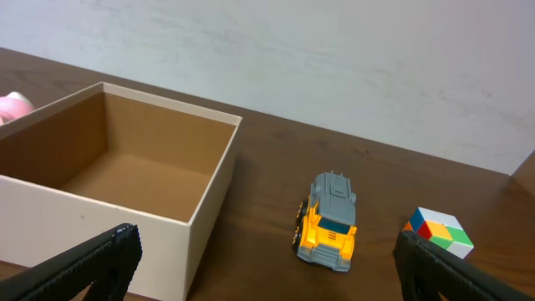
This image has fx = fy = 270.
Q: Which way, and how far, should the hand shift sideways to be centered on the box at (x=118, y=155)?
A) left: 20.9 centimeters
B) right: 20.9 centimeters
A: A)
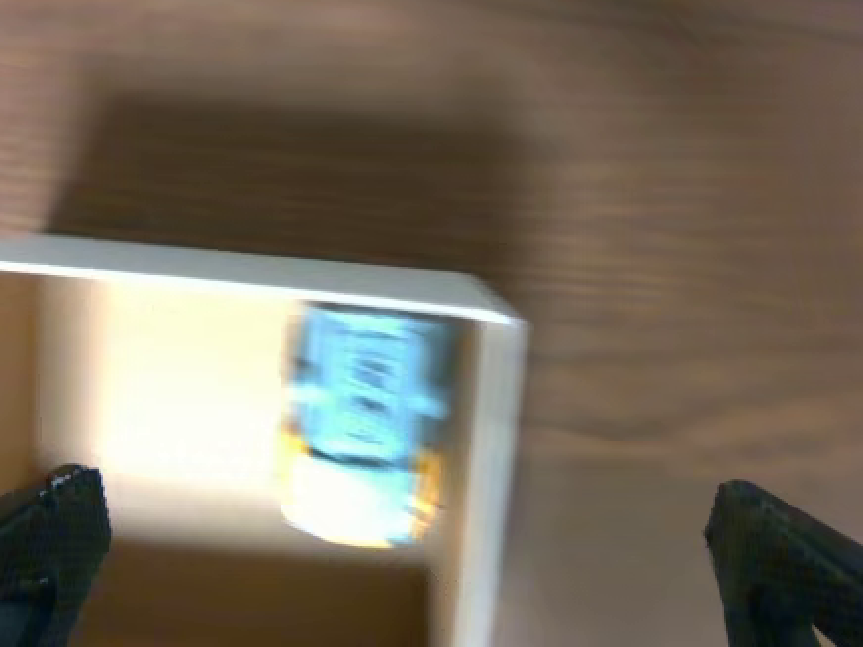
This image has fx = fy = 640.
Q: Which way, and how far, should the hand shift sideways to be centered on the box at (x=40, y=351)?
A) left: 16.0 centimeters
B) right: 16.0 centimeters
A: A)
